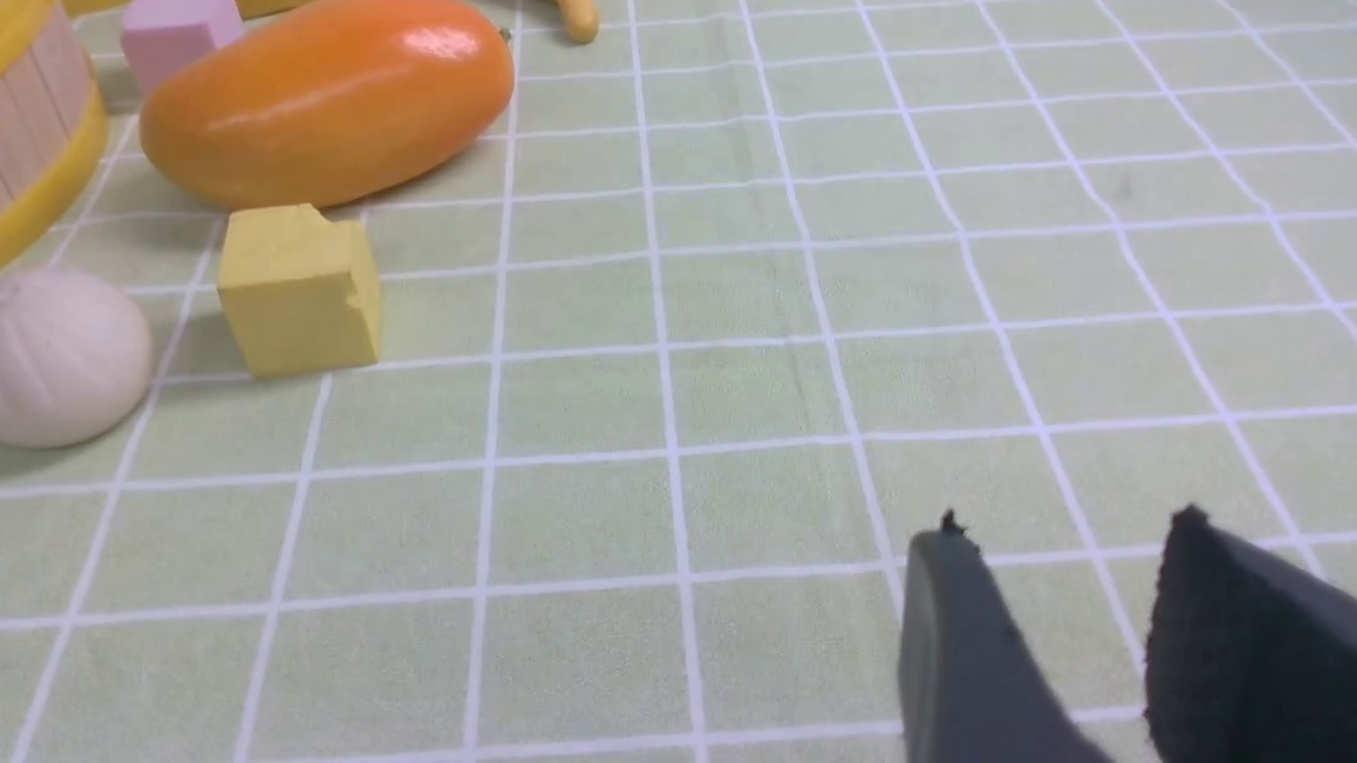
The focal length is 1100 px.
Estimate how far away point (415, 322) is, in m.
0.331
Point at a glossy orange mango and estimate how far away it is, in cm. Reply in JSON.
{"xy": [355, 92], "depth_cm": 35.1}
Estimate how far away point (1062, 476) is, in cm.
27.9
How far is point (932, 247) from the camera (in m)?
0.344
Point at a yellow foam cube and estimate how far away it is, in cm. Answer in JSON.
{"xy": [297, 262], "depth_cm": 29.9}
